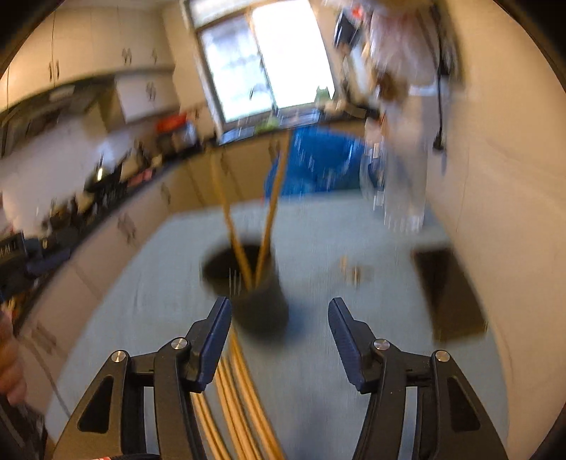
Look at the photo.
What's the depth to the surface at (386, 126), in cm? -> 94.7 cm
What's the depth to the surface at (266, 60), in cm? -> 141.4 cm
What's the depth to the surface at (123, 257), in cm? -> 98.3 cm
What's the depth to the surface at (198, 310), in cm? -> 30.9 cm
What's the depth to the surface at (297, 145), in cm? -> 68.8 cm
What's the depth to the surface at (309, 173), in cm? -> 72.5 cm
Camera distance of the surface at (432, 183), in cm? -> 54.5 cm
